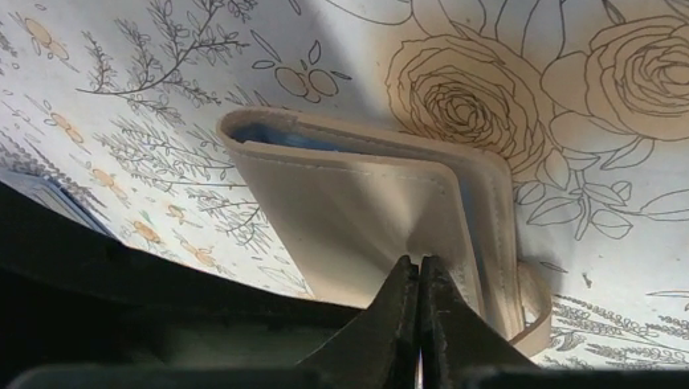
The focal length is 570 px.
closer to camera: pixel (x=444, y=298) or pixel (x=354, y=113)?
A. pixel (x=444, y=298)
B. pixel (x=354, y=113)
A. pixel (x=444, y=298)

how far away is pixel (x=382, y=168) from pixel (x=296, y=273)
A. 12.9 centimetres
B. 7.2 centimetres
A. 12.9 centimetres

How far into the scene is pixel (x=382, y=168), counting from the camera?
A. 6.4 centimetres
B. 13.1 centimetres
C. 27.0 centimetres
B. 13.1 centimetres

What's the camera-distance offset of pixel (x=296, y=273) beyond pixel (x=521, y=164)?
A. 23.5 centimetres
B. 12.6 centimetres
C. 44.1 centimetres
B. 12.6 centimetres

